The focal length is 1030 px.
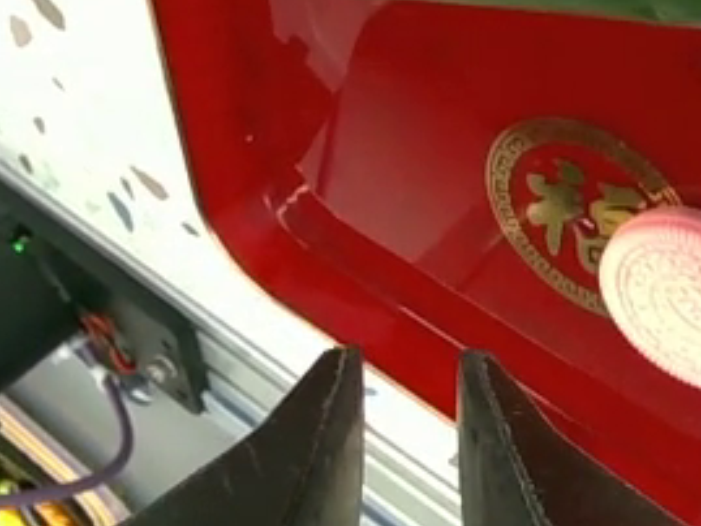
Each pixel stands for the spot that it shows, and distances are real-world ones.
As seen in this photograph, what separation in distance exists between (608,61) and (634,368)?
0.088m

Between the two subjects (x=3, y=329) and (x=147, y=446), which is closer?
(x=3, y=329)

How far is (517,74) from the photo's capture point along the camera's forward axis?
20.9cm

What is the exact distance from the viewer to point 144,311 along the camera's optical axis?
0.452 meters

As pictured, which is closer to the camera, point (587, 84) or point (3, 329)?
point (587, 84)

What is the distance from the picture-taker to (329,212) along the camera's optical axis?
303 millimetres

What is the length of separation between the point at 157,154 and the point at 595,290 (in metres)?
0.185

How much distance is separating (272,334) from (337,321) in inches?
3.38

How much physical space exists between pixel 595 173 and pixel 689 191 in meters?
0.022

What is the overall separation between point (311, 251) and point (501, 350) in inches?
2.83

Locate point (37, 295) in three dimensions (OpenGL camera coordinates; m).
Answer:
(-0.144, -0.015, -0.483)

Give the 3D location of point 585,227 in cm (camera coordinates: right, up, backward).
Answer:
(5.2, 0.8, -22.5)

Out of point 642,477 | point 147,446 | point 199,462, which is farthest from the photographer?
point 147,446

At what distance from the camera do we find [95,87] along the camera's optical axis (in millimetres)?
367

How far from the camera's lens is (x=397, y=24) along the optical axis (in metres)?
0.227

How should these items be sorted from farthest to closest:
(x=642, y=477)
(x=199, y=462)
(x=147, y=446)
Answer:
(x=147, y=446), (x=199, y=462), (x=642, y=477)

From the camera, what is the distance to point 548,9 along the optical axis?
0.421 feet

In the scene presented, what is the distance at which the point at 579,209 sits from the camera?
223mm

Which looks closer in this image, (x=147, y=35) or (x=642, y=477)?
(x=642, y=477)

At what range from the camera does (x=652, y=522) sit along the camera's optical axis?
0.082 metres

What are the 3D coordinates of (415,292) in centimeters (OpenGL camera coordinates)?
(1.9, -0.9, -29.8)

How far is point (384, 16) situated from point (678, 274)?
86 millimetres

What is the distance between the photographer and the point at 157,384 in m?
0.504
